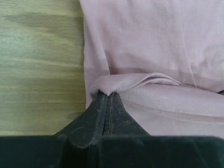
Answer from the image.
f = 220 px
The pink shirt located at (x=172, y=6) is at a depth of 173 mm.
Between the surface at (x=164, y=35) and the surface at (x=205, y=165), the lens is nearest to the surface at (x=205, y=165).
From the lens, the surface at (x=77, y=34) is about 169 mm away.
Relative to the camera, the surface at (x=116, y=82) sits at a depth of 163 mm.
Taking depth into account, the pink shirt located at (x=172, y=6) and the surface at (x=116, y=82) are 77 mm apart.
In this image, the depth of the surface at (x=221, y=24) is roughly 192 mm.
